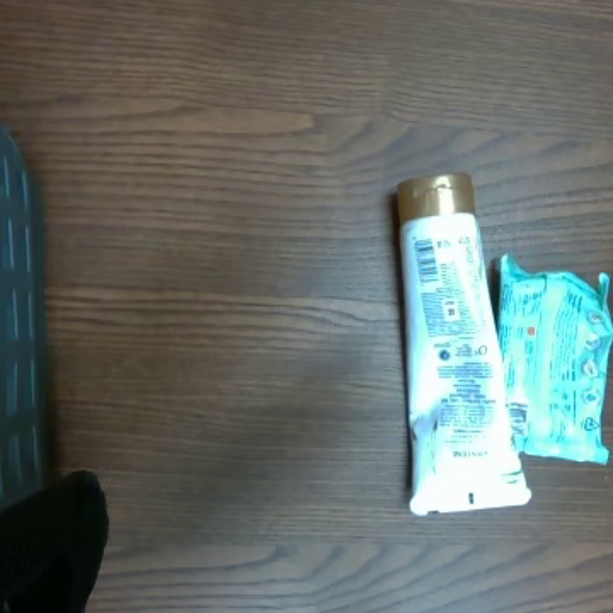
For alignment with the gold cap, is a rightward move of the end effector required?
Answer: Yes
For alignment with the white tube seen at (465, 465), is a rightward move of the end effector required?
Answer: Yes
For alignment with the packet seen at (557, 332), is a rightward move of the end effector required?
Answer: Yes
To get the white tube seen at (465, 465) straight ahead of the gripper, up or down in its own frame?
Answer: Down
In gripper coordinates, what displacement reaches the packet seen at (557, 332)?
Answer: 11.0 cm to the right / 9.9 cm down / 24.2 cm forward
